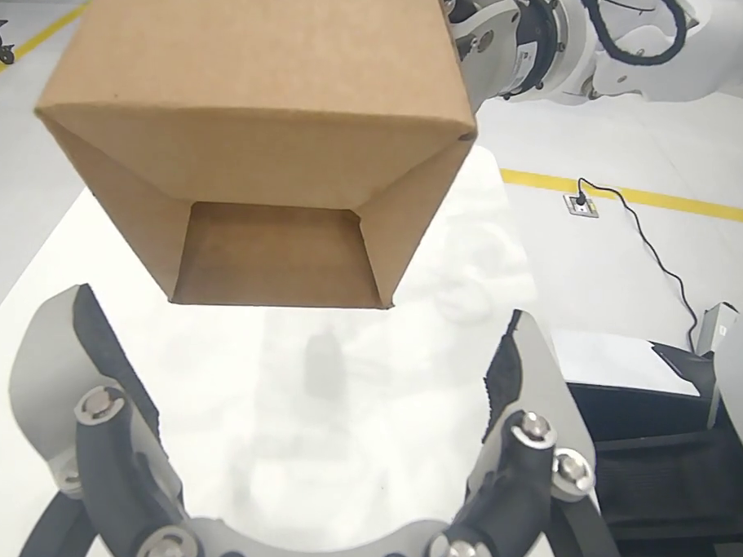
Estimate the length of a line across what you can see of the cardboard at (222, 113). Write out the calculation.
Physical size ≈ 7.6 cm
Edge pixels: (37, 107), (474, 123)
Size in the image = √((474 − 37)² + (123 − 107)²) = 437 px
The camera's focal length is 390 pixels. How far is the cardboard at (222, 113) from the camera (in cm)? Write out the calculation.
Distance = focal length × physical size / size in the image = 390 × 7.6 / 437 = 6.8 cm
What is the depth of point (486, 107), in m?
2.026
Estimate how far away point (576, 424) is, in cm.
8.8
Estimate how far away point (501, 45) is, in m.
0.203
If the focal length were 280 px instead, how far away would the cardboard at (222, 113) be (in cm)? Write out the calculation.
Distance = focal length × physical size / size in the image = 280 × 7.6 / 437 = 4.9 cm
